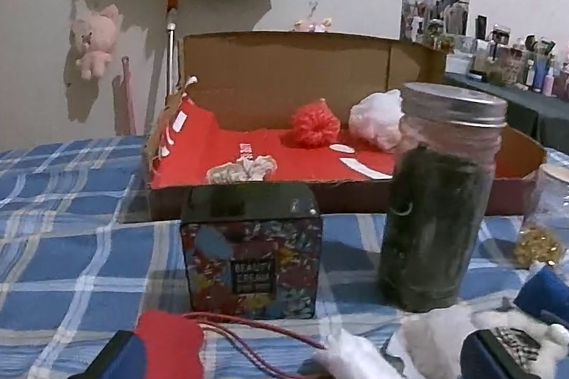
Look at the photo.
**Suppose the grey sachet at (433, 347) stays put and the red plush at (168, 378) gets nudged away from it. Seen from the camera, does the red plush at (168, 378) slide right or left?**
left

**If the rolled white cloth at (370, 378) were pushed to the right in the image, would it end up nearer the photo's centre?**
no

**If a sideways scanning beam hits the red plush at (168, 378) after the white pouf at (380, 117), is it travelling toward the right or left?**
left

